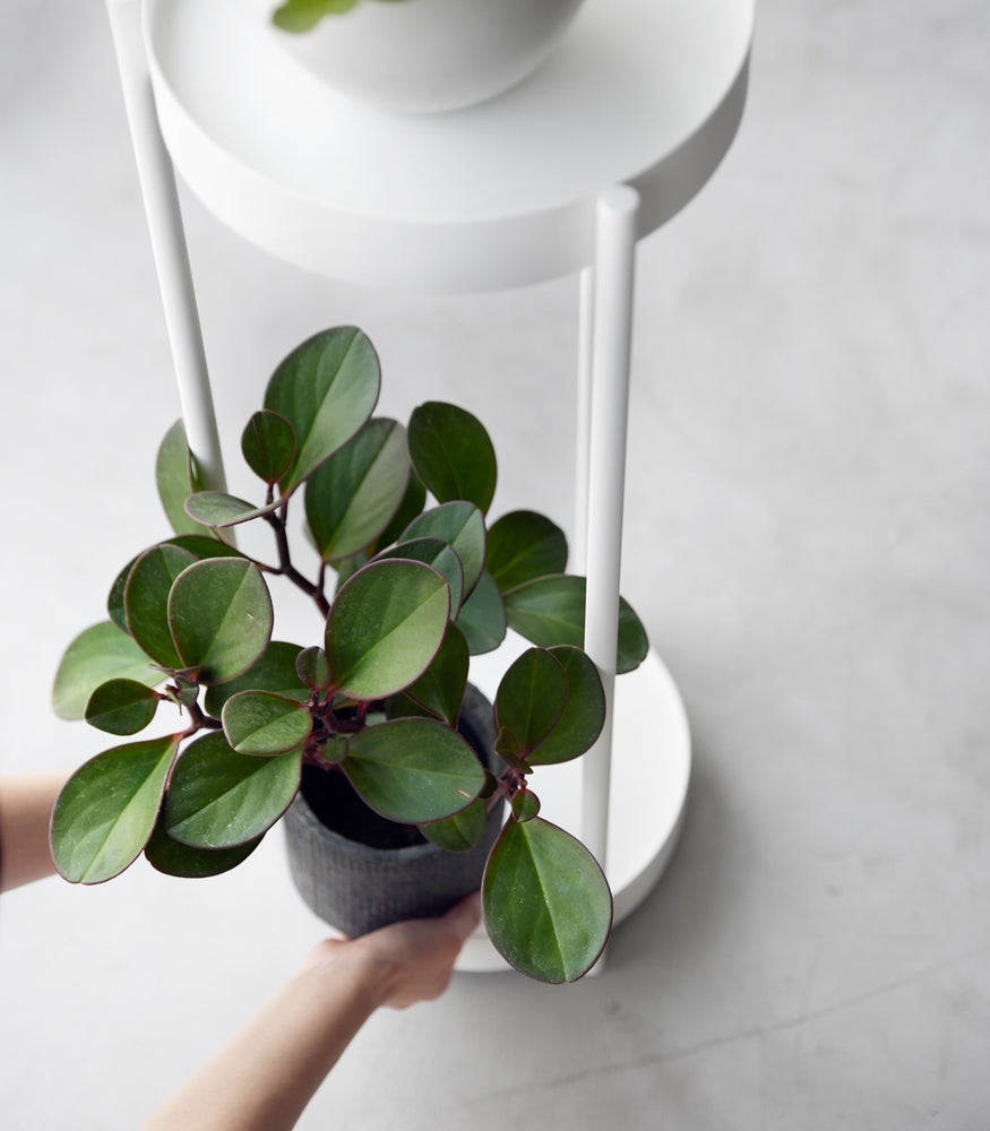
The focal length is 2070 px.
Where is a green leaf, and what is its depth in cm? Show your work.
Position in the image: (324, 396)
Opposite edges: (285, 494), (351, 327)
Span in pixels = √((351 - 285)² + (494 - 327)²) = 180 px
Real span ≈ 9.4 cm
Depth = focal length × real span / span in pixels = 2070 × 9.4 / 180 = 108.1 cm
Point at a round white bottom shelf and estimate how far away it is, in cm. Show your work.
Position in the image: (630, 786)
Opposite edges: (508, 967), (655, 653)
Span in pixels = √((655 - 508)² + (967 - 653)²) = 347 px
Real span ≈ 22.9 cm
Depth = focal length × real span / span in pixels = 2070 × 22.9 / 347 = 136.6 cm
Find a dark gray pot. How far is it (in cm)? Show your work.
Position in the image: (385, 872)
Opposite edges: (308, 904), (500, 768)
Span in pixels = √((500 - 308)² + (904 - 768)²) = 235 px
Real span ≈ 13.8 cm
Depth = focal length × real span / span in pixels = 2070 × 13.8 / 235 = 121.6 cm
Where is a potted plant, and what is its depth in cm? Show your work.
Position in the image: (350, 671)
Opposite edges: (169, 436), (576, 974)
Span in pixels = √((576 - 169)² + (974 - 436)²) = 675 px
Real span ≈ 34.2 cm
Depth = focal length × real span / span in pixels = 2070 × 34.2 / 675 = 104.9 cm
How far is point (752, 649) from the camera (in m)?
1.494
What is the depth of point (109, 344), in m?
1.688
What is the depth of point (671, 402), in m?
1.640
